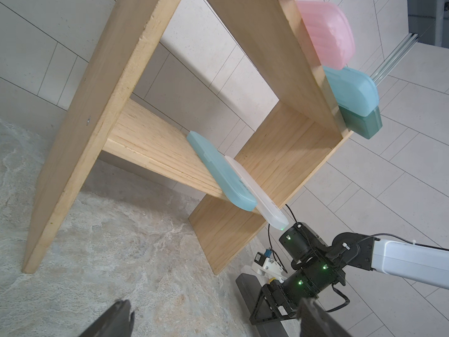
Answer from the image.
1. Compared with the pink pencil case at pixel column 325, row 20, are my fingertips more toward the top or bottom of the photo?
Bottom
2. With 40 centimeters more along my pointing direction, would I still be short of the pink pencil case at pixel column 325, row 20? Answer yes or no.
No
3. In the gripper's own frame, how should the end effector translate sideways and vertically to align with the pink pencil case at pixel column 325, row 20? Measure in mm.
108 right; 135 up
